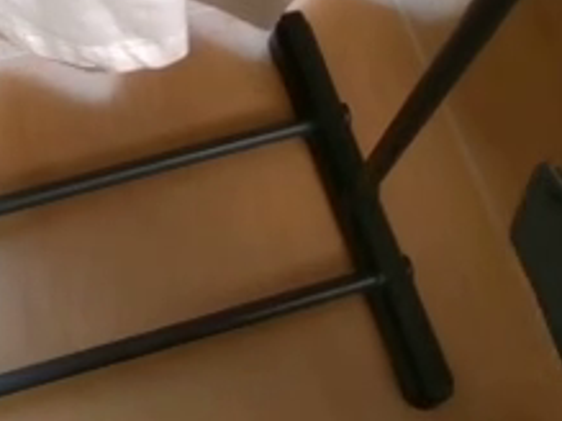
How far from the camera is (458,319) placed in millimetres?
806

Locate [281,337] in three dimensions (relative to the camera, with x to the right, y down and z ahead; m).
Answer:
(-0.001, 0.116, 0.773)

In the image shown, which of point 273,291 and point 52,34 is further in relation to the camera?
point 273,291

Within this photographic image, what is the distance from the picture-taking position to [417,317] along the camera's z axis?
2.539ft

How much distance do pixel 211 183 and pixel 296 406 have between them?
0.228m

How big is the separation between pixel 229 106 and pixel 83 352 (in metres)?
0.293

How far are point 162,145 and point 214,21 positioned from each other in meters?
0.152

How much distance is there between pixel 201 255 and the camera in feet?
2.602

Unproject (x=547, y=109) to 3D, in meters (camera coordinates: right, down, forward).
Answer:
(0.269, -0.103, 0.918)

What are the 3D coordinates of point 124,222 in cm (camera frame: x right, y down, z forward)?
(-14.9, 1.1, 79.4)

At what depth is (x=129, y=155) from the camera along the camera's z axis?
2.712 ft

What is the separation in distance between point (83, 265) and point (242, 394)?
18.7 centimetres

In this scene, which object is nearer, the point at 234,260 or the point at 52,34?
the point at 52,34

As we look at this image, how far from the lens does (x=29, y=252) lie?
0.766 m

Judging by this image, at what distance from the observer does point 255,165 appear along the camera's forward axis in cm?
84.1

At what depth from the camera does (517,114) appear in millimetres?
909

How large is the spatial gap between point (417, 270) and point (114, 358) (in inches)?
11.61

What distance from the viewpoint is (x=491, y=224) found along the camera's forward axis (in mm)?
853

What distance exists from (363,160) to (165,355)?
264 mm

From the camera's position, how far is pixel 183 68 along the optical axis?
0.875 m
